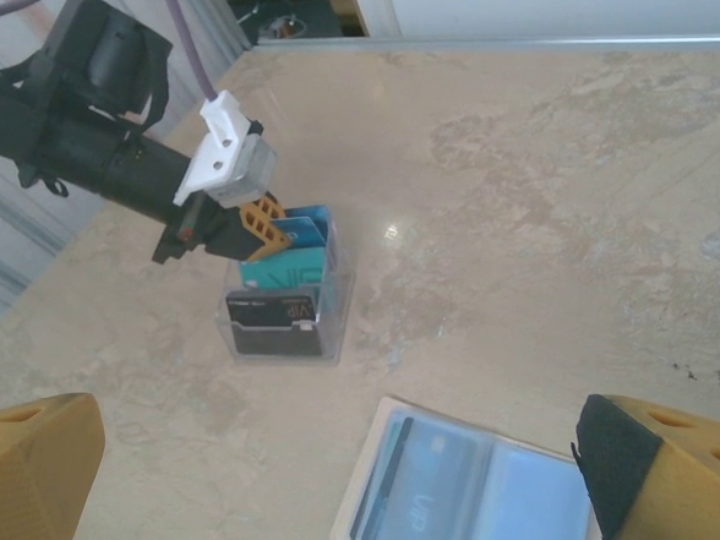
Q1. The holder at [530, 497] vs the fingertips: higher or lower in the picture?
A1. The holder at [530, 497] is lower in the picture.

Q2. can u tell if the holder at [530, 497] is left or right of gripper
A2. Should be right.

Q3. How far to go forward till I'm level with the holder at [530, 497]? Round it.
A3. I'd say 13cm.

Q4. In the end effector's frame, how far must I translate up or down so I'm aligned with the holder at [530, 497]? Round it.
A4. The gripper should go 20cm down.

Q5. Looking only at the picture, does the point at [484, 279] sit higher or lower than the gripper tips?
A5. The point at [484, 279] is higher in the picture.

